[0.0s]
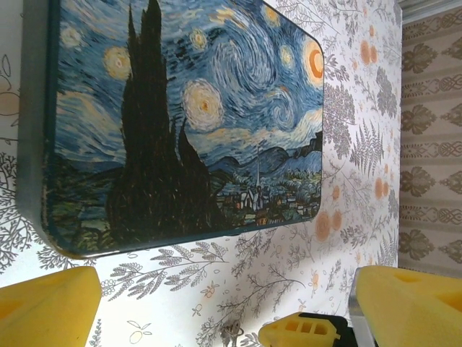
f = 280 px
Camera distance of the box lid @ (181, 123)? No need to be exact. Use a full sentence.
The camera is separated from the box lid @ (181, 123) by 120 mm.
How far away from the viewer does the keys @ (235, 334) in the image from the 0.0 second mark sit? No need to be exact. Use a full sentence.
From the lens, the keys @ (235, 334) in the image from the 0.0 second mark is about 250 mm away.
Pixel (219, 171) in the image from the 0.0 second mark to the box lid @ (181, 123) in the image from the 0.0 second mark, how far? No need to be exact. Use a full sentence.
The distance separating pixel (219, 171) in the image from the 0.0 second mark and the box lid @ (181, 123) in the image from the 0.0 second mark is roughly 30 mm.
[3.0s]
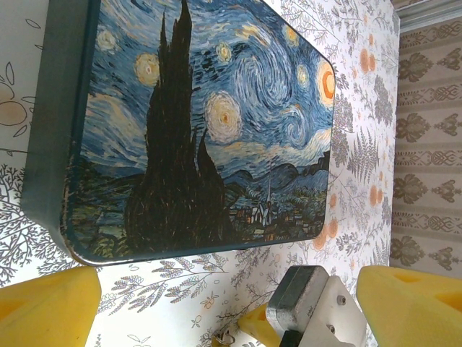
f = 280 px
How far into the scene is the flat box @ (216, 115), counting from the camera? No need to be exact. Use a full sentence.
In camera coordinates, the flat box @ (216, 115) has a depth of 124 mm.
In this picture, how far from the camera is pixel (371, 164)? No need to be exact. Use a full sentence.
As far as I can tell, pixel (371, 164) is 506 mm from the camera.
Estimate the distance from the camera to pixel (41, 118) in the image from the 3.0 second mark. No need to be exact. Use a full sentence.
The z-distance from the camera to pixel (41, 118) in the image from the 3.0 second mark is 116 mm.
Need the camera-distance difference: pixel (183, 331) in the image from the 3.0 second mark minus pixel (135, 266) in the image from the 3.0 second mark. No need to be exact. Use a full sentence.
Measured from the camera, pixel (183, 331) in the image from the 3.0 second mark sits behind pixel (135, 266) in the image from the 3.0 second mark by 30 mm.
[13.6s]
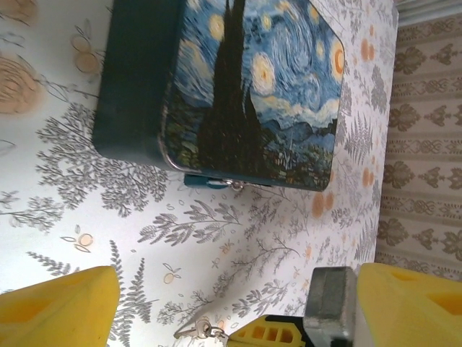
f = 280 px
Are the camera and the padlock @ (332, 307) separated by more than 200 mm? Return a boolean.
False
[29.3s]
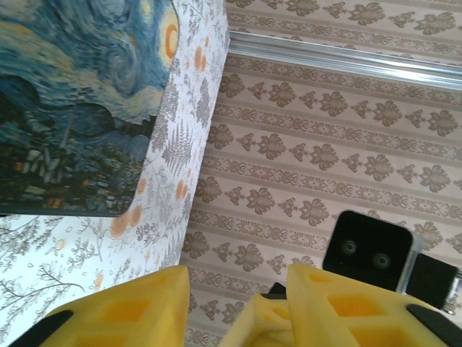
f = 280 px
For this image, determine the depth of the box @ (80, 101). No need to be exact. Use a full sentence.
The depth of the box @ (80, 101) is 104 mm.
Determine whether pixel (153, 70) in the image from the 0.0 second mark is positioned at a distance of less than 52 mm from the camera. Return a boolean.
False
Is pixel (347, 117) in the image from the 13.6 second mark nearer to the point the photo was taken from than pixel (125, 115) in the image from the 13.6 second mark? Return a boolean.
False
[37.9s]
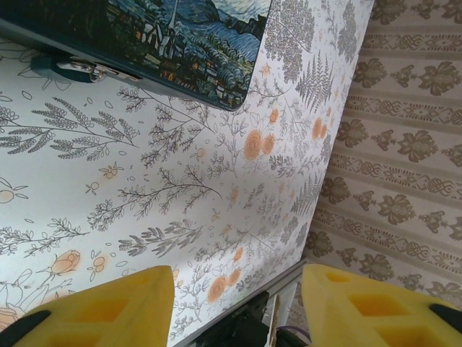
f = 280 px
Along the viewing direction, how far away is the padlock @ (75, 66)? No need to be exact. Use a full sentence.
In camera coordinates, the padlock @ (75, 66) has a depth of 132 mm.
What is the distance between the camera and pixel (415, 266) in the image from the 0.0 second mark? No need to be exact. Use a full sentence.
The depth of pixel (415, 266) in the image from the 0.0 second mark is 617 mm.
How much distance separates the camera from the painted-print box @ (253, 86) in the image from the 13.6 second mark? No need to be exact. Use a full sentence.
The painted-print box @ (253, 86) in the image from the 13.6 second mark sits 153 mm from the camera.
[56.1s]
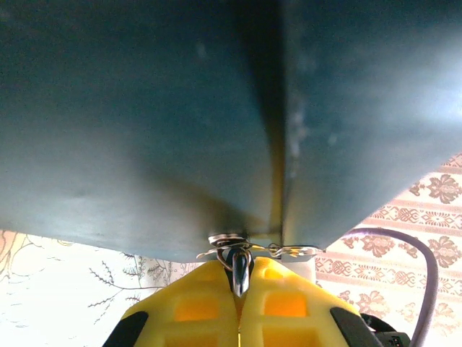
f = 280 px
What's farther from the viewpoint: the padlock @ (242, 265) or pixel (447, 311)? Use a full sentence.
In terms of distance to the camera, between the padlock @ (242, 265) and pixel (447, 311) the larger belongs to pixel (447, 311).
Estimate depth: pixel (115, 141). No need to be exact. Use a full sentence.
Pixel (115, 141) lies at roughly 46 mm from the camera.
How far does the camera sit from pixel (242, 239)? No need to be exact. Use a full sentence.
Measured from the camera, pixel (242, 239) is 89 mm away.
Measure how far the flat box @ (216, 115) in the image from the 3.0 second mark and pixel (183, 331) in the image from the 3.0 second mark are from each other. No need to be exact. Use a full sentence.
distance from the flat box @ (216, 115) in the image from the 3.0 second mark to pixel (183, 331) in the image from the 3.0 second mark is roughly 168 mm
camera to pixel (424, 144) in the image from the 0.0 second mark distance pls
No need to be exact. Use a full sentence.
Relative to the camera, pixel (424, 144) in the image from the 0.0 second mark sits at a depth of 622 mm.
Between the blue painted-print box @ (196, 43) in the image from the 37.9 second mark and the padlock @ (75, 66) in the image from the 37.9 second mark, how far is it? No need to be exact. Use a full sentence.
Measured point to point, the padlock @ (75, 66) in the image from the 37.9 second mark and the blue painted-print box @ (196, 43) in the image from the 37.9 second mark are 58 mm apart.
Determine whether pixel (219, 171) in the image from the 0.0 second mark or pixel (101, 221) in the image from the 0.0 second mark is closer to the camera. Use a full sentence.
Between pixel (219, 171) in the image from the 0.0 second mark and pixel (101, 221) in the image from the 0.0 second mark, the one that comes first in depth is pixel (101, 221) in the image from the 0.0 second mark.
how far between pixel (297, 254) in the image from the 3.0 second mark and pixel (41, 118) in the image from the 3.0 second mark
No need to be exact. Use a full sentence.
The straight-line distance between pixel (297, 254) in the image from the 3.0 second mark and pixel (41, 118) in the image from the 3.0 second mark is 285 mm.
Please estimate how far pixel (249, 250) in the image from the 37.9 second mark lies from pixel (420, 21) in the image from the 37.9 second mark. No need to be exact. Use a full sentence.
The vector from pixel (249, 250) in the image from the 37.9 second mark to pixel (420, 21) in the image from the 37.9 second mark has a length of 594 mm.
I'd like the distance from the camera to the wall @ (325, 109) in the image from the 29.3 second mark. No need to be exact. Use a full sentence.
The wall @ (325, 109) in the image from the 29.3 second mark sits 724 mm from the camera.
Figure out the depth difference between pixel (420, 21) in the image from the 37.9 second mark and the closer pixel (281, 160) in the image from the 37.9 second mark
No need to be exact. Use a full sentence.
The front-to-back separation from pixel (281, 160) in the image from the 37.9 second mark back to pixel (420, 21) in the image from the 37.9 second mark is 151 mm.
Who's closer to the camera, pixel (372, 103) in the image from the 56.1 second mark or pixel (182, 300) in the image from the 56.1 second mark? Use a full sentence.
Looking at pixel (372, 103) in the image from the 56.1 second mark and pixel (182, 300) in the image from the 56.1 second mark, the camera sits closer to pixel (372, 103) in the image from the 56.1 second mark.
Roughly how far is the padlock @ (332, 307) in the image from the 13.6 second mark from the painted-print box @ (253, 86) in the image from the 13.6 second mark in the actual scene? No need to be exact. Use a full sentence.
The padlock @ (332, 307) in the image from the 13.6 second mark and the painted-print box @ (253, 86) in the image from the 13.6 second mark are 125 mm apart.
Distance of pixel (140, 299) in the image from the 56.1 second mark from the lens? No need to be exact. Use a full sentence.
Pixel (140, 299) in the image from the 56.1 second mark has a depth from the camera of 177 mm.
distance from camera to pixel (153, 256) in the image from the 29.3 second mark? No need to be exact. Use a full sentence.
The range from the camera to pixel (153, 256) in the image from the 29.3 second mark is 457 mm.
